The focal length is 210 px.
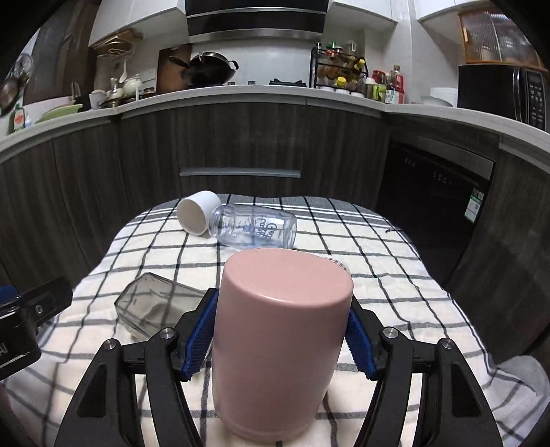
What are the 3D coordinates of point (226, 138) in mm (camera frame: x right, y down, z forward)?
(-238, -443, 866)

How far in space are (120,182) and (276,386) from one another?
127.1cm

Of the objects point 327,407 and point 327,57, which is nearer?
point 327,407

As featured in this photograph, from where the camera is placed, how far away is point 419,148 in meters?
0.60

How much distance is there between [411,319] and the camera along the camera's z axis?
0.21 metres

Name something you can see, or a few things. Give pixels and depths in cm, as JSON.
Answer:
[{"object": "checked cloth", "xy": [395, 275], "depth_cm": 28.9}, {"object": "pink cup", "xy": [278, 337], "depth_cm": 6.7}]

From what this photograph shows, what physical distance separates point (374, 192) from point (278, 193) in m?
0.50

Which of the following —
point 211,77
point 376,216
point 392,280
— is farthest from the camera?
point 211,77

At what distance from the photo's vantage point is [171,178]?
954mm

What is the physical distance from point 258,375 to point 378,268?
28.7 centimetres

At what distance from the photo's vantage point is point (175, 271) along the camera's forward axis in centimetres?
27.1

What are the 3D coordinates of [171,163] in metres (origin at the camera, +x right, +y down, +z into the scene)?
(-0.533, -0.363, 0.912)

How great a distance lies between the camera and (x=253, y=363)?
70 millimetres

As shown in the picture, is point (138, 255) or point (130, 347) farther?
point (138, 255)

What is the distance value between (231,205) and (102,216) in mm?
957

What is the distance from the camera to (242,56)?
3.463 feet

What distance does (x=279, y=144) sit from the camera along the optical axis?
89.0 centimetres

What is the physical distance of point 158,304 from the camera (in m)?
0.16
